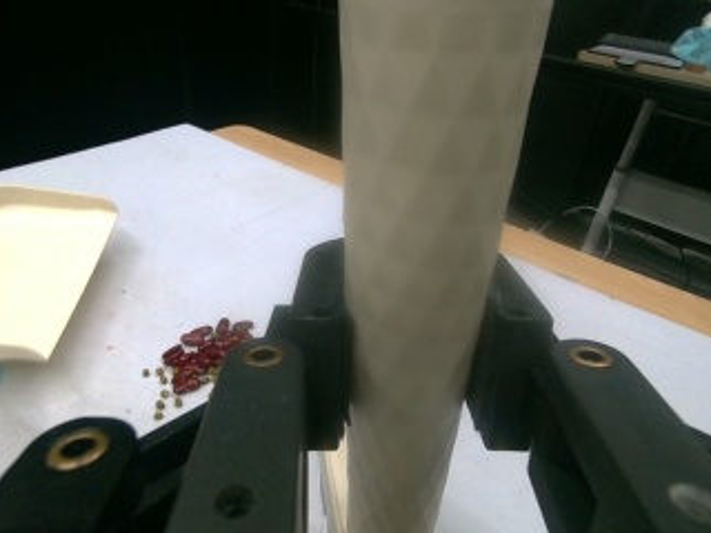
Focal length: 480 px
Input: So how far away from us is the textured cream brush handle @ 436,223 in this picture? Reply in plain English.
Output: Maybe 6.4 cm.
Input: camera to pixel 627,232 distance pls
Reply in plain English.
Output: Depth: 164.9 cm.
Input: Report the point-to-point distance between pixel 389,494 and the textured cream brush handle @ 436,223. Reply in plain English.
Output: Around 5.9 cm.
Input: Can you tell how far pixel 429,49 is from the camera? Reply in plain English.
Output: It's about 5.3 cm away.
Input: How far off is pixel 703,252 from whoever took this picture? Reply in plain English.
Output: 171.7 cm.
Input: Need the camera-distance difference: pixel 81,89 minus pixel 389,494. Reply in plain English.
Output: About 105.9 cm.
Input: Which of pixel 214,234 and pixel 709,260 is at the greater distance from the camera? Reply in plain English.
Output: Pixel 709,260 is deeper.
